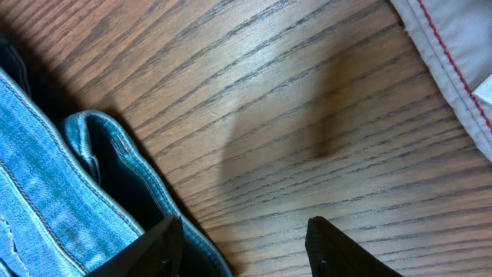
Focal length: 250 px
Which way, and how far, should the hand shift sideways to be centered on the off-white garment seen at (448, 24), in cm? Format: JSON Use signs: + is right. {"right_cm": 6.9}
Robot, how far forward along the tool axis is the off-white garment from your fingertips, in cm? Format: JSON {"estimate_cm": 2.0}
